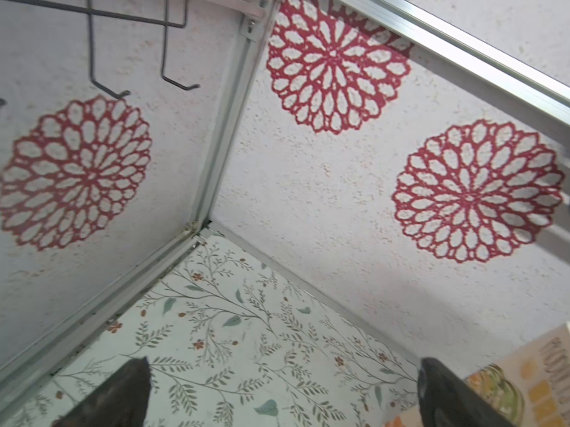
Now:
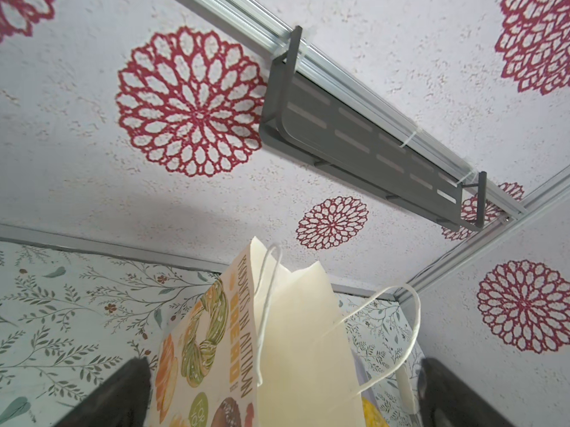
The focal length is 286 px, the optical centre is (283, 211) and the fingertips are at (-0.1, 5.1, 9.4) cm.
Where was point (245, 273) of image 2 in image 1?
[562, 358]
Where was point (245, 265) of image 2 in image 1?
[560, 349]
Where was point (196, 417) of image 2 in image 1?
out of view
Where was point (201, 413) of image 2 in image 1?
out of view
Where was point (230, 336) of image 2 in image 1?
out of view
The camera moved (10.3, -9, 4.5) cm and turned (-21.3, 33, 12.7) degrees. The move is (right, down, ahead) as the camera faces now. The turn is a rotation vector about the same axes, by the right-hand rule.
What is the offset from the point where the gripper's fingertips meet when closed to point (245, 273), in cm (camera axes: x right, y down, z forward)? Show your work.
Same point in image 1: (562, 358)
Lens distortion: small
Without the rotation = (562, 358) rotated by (21.3, -33, -12.7) degrees = (338, 190)
Disparity in x = 338 - 245 = 93 px
Pixels from centre = 338 - 283 = 55 px
Depth = (focal length * move right - pixels from centre * move ahead) / disparity = (286 * 10.3 - 55 * 4.5) / 93 = (2945.8 - 247.5) / 93 = 2698.3 / 93 = 29.0 cm
Right of the camera ~ -3.9 cm
Down from the camera ~ 5.9 cm
Offset = (right, down, depth) - fingertips = (-3.9, 5.9, 29.0) - (-0.1, 5.1, 9.4) = (-3.8, 0.8, 19.6) cm
Would the fingertips close on that exact spot? no
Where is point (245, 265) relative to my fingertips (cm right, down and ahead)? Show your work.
Same point in image 1: (560, 349)
Lens distortion: small
Without the rotation = (560, 349) rotated by (21.3, -33, -12.7) degrees = (337, 184)
Disparity in x = 337 - 245 = 92 px
Pixels from centre = 337 - 283 = 54 px
Depth = (focal length * move right - pixels from centre * move ahead) / disparity = (286 * 10.3 - 54 * 4.5) / 92 = (2945.8 - 243) / 92 = 2702.8 / 92 = 29.4 cm
Right of the camera ~ -3.9 cm
Down from the camera ~ 5.2 cm
Offset = (right, down, depth) - fingertips = (-3.9, 5.2, 29.4) - (-0.1, 5.1, 9.4) = (-3.8, 0.1, 20.0) cm
Would the fingertips close on that exact spot? no
